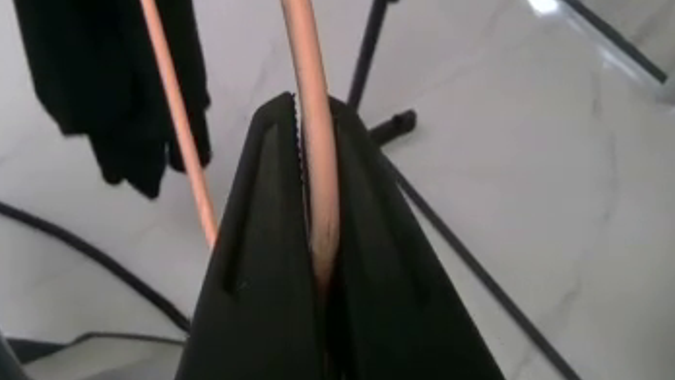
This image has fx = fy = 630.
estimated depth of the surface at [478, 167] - 1.434 metres
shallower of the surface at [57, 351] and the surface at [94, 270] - The surface at [57, 351]
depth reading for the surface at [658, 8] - 1.580 metres
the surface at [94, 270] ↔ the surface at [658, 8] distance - 1.422 metres
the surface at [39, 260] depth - 1.142 metres
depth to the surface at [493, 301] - 1.280 metres
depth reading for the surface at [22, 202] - 1.188 metres
